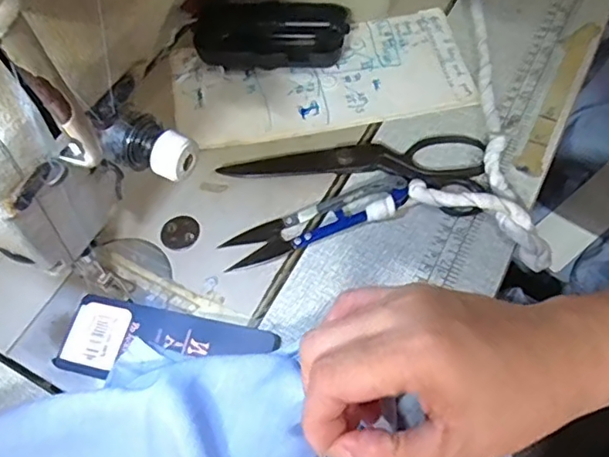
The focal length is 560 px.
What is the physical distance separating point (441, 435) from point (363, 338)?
0.045 meters

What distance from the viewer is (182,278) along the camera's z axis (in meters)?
0.342

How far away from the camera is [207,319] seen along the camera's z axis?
0.326m

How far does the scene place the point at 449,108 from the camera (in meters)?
0.396

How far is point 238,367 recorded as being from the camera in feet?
0.935

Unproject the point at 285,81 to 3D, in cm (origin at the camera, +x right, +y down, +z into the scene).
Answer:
(-1.4, -10.9, 41.8)

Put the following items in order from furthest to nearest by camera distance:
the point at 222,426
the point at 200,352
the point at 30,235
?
1. the point at 200,352
2. the point at 222,426
3. the point at 30,235

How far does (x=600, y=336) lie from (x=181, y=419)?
18.4 centimetres

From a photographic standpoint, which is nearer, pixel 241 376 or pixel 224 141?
pixel 241 376

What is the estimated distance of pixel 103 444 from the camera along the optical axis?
0.896 ft

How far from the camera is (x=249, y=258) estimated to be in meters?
0.346

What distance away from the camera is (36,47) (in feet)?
0.516

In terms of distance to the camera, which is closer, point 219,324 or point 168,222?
point 219,324

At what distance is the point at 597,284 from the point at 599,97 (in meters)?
0.174

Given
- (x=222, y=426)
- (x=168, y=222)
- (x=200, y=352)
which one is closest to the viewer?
(x=222, y=426)

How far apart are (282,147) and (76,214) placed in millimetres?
168

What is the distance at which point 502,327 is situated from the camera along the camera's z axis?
0.219 metres

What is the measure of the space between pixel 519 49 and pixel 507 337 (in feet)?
0.936

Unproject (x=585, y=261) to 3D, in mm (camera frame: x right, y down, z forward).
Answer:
(269, 31, 541)

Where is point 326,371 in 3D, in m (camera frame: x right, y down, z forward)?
(0.008, 0.053, 0.210)

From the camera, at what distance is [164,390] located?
26.1 centimetres

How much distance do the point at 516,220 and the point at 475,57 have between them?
145mm

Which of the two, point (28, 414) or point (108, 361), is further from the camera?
point (108, 361)
